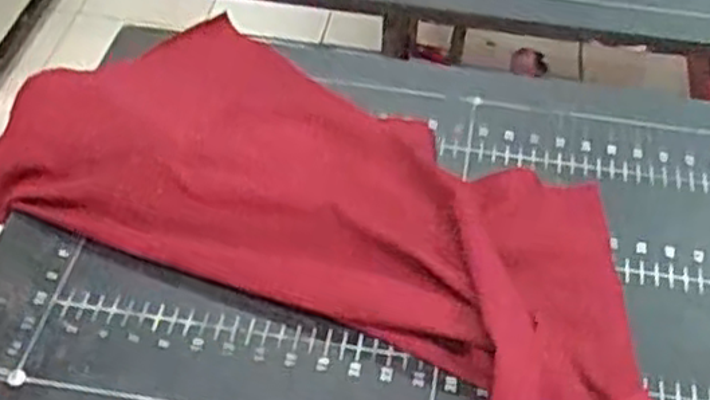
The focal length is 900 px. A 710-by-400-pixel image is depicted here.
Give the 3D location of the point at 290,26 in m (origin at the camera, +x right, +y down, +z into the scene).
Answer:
(-0.064, -0.172, 0.922)

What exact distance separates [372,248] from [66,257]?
0.689 feet

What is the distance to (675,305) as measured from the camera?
1.971 ft

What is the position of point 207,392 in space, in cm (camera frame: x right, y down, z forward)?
(-9.0, 11.7, 54.3)

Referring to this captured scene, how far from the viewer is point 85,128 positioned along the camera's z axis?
67.5 centimetres

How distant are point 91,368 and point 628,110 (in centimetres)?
45.9

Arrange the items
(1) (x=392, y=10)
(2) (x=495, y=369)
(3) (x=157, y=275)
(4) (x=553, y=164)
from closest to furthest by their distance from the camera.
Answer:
(2) (x=495, y=369) → (3) (x=157, y=275) → (4) (x=553, y=164) → (1) (x=392, y=10)

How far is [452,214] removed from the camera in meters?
0.612

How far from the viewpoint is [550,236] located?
0.609 metres

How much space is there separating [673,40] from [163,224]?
0.491 m

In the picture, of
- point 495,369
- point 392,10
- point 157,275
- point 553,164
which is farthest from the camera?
point 392,10

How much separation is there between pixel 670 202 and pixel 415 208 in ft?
0.675

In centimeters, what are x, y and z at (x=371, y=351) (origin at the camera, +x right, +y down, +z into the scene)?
(1.0, 9.5, 56.4)

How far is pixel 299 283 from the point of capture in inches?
23.02

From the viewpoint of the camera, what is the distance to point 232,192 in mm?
613

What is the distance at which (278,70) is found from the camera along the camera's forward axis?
2.495 ft

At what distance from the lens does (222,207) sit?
610 mm

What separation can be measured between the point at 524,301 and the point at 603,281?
55 mm

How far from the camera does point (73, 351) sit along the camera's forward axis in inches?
22.36

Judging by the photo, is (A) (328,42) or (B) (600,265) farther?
(A) (328,42)

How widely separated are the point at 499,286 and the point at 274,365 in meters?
0.151

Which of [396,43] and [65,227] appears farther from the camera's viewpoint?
[396,43]

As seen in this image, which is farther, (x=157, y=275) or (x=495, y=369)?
(x=157, y=275)
